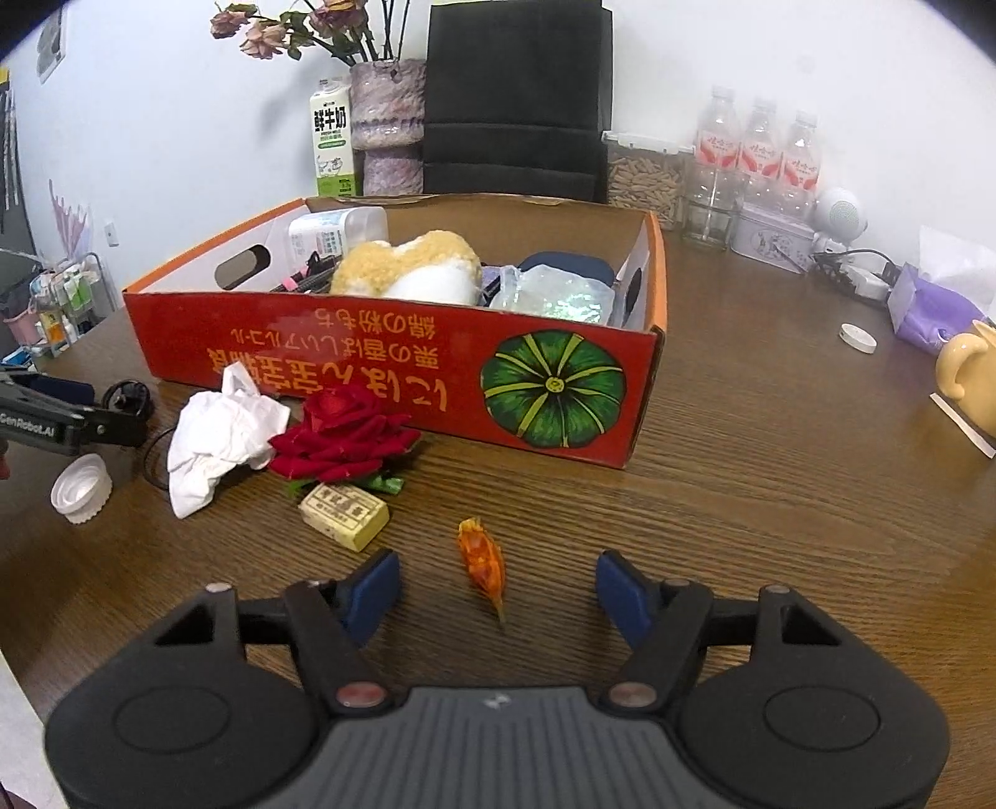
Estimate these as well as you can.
[request] Poking the crumpled white tissue so it moves toward the image's vertical centre line: right or left side?
[reply] Left.
[request] If an object sitting exactly at the photo's centre swapped places with the crumpled white tissue, which way would the crumpled white tissue move, left or right?
[reply] Right.
